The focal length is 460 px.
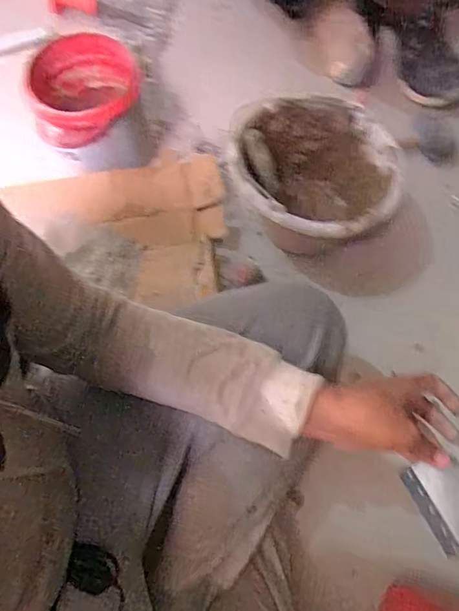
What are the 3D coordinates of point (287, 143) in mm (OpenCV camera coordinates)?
(99, -278, 779)

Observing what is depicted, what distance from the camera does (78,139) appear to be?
706mm

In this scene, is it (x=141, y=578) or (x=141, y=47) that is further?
(x=141, y=47)

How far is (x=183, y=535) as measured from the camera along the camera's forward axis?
0.499m

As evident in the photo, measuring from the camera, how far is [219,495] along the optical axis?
51.9 cm

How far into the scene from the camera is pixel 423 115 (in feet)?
2.902

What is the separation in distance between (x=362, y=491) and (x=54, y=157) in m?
0.826

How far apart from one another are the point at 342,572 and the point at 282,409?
375 millimetres

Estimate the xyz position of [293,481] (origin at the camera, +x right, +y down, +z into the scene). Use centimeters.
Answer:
(7.7, 21.2, 54.8)

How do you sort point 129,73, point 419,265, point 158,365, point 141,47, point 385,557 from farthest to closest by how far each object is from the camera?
point 141,47, point 419,265, point 129,73, point 385,557, point 158,365

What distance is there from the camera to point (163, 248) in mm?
787

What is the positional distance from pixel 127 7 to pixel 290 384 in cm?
93.8

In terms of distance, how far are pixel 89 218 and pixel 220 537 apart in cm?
54.7

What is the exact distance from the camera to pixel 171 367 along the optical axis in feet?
1.472

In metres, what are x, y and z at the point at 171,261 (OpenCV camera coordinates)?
(-0.098, -0.075, 0.775)

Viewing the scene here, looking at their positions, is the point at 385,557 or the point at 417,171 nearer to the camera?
the point at 385,557

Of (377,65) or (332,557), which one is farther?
(377,65)

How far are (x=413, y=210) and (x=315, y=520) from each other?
57.0 cm

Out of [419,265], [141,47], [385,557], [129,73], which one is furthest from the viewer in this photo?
[141,47]

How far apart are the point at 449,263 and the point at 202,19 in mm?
764

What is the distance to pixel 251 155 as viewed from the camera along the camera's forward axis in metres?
0.696

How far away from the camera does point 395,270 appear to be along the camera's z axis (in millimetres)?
858

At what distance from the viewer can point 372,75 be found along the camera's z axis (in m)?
0.932
